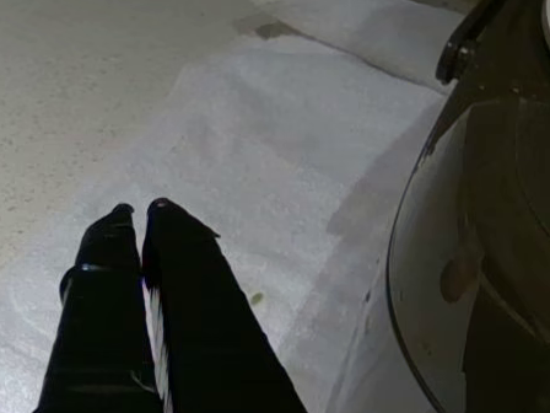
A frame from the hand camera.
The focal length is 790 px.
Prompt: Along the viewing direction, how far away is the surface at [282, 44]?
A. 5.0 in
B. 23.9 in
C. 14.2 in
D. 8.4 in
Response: B

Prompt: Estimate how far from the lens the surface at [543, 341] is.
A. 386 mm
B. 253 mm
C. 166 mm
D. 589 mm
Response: C

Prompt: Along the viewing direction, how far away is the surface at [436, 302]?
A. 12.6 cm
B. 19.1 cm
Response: B

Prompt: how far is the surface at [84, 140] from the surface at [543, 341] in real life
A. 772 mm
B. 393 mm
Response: B

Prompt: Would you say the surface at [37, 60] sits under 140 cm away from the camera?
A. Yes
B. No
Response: A

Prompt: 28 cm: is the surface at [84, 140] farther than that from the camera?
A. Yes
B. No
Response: A

